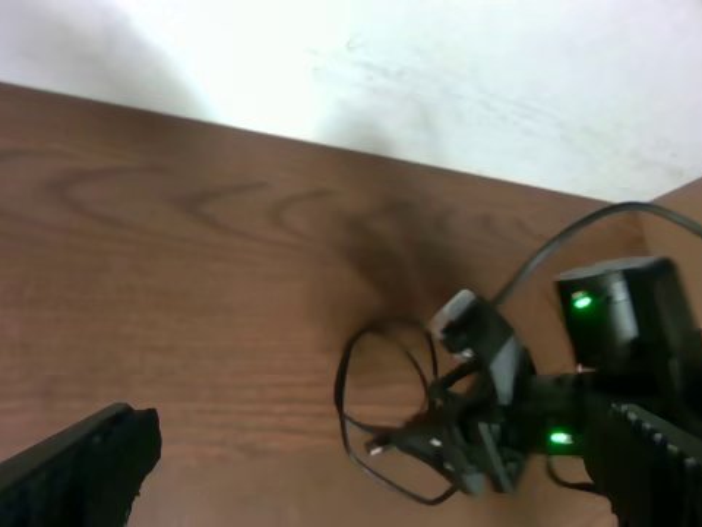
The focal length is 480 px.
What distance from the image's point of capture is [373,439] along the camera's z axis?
0.51 metres

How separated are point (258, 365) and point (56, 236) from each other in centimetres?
21.3

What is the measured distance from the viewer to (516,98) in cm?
56.7

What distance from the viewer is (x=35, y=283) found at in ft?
1.34

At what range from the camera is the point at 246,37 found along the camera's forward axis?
43.4cm

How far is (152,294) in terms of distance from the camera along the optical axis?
450mm

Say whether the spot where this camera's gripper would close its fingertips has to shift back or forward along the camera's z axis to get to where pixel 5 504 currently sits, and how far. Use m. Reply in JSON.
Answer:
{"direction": "back", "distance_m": 0.033}

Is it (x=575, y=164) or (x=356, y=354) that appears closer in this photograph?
(x=356, y=354)

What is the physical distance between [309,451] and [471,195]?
0.44 metres

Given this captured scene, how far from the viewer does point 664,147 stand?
2.381 feet

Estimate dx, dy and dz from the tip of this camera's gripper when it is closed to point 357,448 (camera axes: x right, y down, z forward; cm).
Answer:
(0.3, 15.9, 39.9)

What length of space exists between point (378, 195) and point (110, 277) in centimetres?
33.1

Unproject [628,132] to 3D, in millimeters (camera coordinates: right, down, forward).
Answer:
(405, -191, 669)

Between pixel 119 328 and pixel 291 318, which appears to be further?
pixel 291 318

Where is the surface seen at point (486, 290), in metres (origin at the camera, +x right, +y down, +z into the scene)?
(0.193, 0.039, 0.666)

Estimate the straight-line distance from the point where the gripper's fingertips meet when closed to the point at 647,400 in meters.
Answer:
0.25

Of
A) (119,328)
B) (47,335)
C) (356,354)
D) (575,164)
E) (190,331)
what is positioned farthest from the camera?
(575,164)

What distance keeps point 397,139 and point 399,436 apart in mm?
382

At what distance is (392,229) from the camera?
62.0 centimetres

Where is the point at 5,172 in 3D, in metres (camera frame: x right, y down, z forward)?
(-0.300, -0.079, 0.426)

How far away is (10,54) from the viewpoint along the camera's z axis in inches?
16.71

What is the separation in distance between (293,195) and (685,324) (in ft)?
1.35

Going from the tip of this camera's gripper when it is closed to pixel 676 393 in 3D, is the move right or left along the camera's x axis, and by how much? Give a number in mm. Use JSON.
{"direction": "right", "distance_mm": 177}

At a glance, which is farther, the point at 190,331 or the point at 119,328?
the point at 190,331

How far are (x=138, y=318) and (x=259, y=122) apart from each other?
0.26 meters

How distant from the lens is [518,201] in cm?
77.3

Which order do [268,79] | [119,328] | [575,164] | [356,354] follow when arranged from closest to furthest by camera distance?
[119,328], [268,79], [356,354], [575,164]
